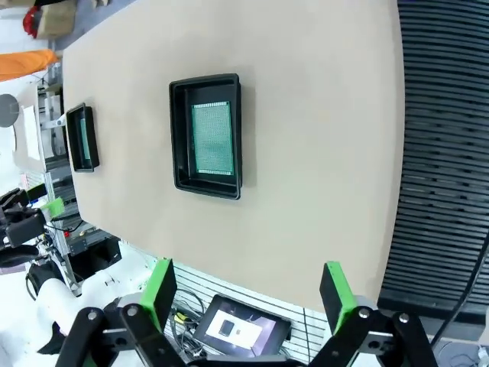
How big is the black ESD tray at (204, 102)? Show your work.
Physical size ≈ 19.1 cm
Opposite edges: (204, 76), (207, 194)
Size in pixels = √((207 - 204)² + (194 - 76)²) = 118 px
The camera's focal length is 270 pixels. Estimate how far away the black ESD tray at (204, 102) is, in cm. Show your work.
Depth = focal length × physical size / size in pixels = 270 × 19.1 / 118 = 43.7 cm
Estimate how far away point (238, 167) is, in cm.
40.9
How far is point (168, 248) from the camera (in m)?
0.600
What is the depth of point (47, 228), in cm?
156.0
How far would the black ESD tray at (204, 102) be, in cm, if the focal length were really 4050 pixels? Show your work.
Depth = focal length × physical size / size in pixels = 4050 × 19.1 / 118 = 655.6 cm
